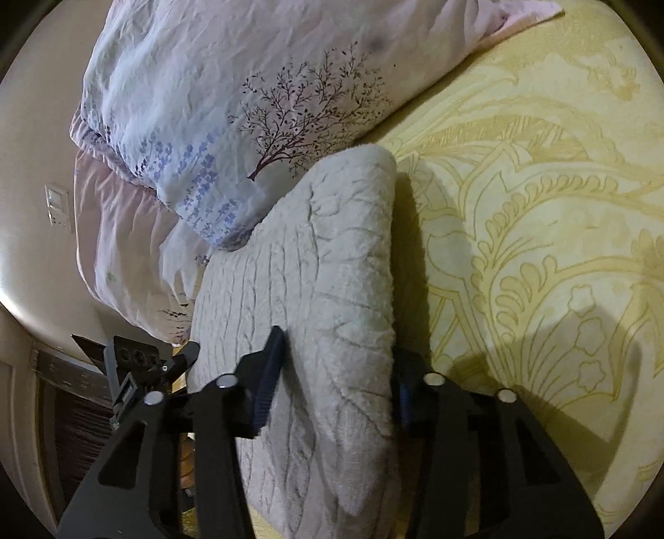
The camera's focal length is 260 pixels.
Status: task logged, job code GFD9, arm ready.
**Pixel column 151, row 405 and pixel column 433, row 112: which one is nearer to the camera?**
pixel column 151, row 405

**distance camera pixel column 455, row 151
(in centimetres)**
12.1 cm

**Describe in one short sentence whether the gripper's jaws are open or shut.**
The gripper's jaws are open, with a gap between them.

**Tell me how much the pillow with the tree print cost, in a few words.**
Can't tell from the photo.

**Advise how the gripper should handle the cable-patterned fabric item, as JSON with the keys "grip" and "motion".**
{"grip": "gentle but firm pinch on a thick fold", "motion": "lift slowly so it doesn't snag or slip"}

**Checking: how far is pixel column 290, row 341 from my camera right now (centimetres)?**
11.1 cm

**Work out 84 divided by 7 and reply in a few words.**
It is 12.

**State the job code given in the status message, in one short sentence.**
The job code is GFD9.

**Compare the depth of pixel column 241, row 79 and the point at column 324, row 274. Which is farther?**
pixel column 241, row 79

